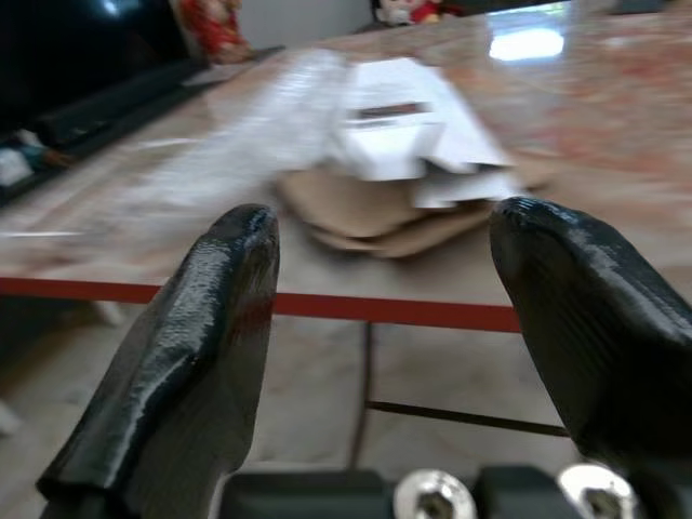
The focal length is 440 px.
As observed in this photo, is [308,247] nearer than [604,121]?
Yes

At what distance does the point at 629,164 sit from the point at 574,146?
4.5 cm

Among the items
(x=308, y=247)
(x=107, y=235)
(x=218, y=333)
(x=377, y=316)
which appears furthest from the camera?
(x=107, y=235)

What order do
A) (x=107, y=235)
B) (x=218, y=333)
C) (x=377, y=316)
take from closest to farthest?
1. (x=218, y=333)
2. (x=377, y=316)
3. (x=107, y=235)

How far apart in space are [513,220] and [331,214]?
19.0 cm

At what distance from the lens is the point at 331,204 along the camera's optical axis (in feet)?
0.921

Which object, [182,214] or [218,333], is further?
[182,214]

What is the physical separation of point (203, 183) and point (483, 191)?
0.187 metres

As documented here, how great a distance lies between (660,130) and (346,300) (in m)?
0.270

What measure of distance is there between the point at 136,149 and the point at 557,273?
21.86 inches

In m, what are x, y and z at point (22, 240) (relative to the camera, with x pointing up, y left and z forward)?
(0.011, 0.268, 0.369)

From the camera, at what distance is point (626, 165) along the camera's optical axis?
0.286 meters

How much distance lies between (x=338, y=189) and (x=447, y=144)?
3.00 inches

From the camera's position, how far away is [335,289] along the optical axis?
238 mm

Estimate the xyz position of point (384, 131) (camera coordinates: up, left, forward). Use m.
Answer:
(0.075, -0.025, 0.270)

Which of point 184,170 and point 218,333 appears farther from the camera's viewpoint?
point 184,170

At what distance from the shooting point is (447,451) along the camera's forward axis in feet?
2.841

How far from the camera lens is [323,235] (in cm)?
26.0

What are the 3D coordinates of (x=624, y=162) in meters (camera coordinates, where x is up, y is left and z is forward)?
(0.060, -0.187, 0.291)

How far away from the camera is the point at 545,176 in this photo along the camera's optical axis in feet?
0.938

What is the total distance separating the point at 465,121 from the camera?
32.1 cm

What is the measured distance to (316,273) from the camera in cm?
25.4

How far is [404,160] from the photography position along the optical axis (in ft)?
0.817
